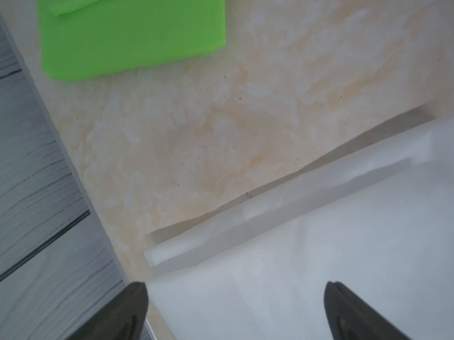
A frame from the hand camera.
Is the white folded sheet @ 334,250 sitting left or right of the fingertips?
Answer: right
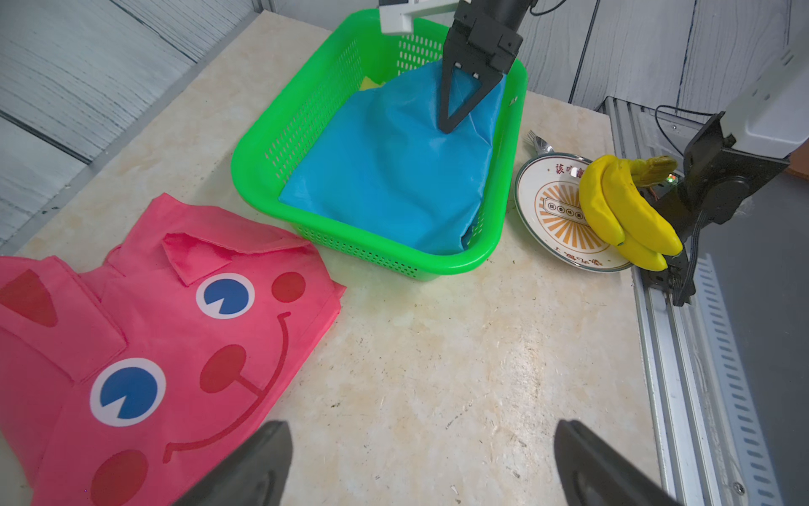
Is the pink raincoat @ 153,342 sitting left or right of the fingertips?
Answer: left
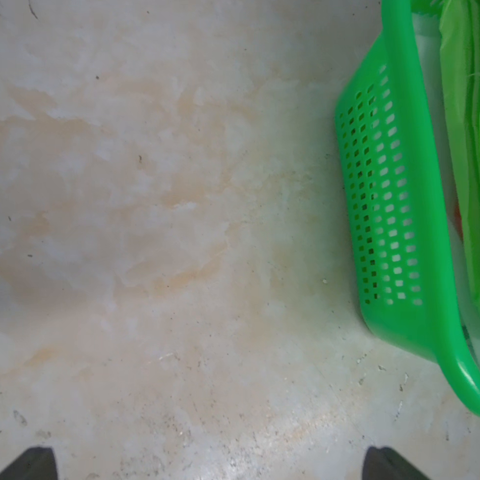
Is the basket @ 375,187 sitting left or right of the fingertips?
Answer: right
